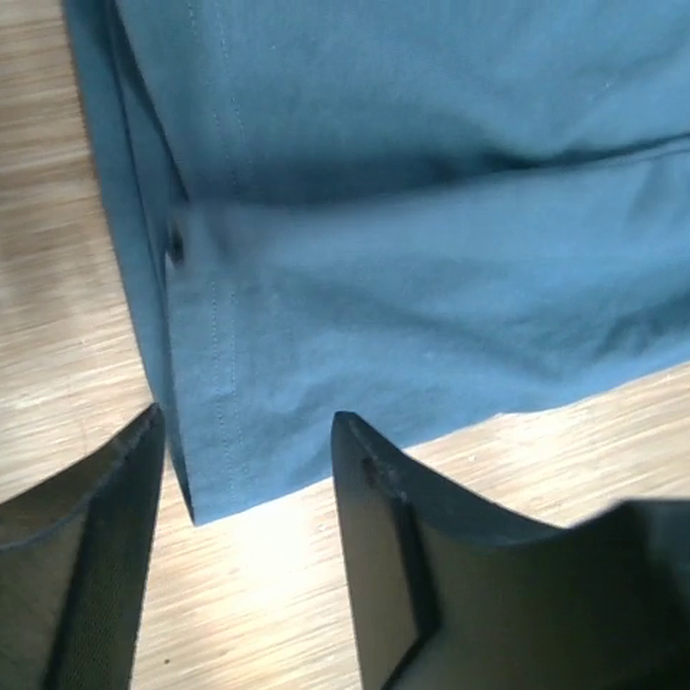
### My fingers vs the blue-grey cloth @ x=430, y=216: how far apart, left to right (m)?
Right by 0.062 meters

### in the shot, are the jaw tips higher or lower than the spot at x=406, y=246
Lower

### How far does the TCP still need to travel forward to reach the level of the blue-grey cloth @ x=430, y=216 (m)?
0.079 meters

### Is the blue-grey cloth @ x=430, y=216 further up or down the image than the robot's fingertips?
Up

